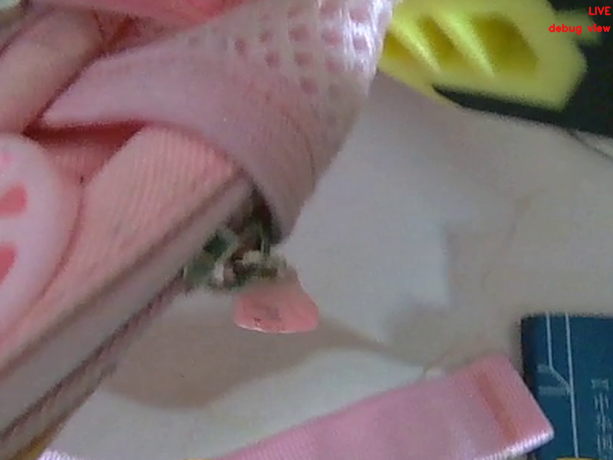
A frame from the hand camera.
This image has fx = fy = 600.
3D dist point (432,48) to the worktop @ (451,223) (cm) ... 10.2
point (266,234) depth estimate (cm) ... 6.6
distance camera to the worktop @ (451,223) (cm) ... 17.3
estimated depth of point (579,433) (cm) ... 14.7
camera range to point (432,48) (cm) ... 7.6
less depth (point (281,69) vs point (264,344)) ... point (281,69)
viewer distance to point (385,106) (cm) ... 18.5
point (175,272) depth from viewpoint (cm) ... 6.3
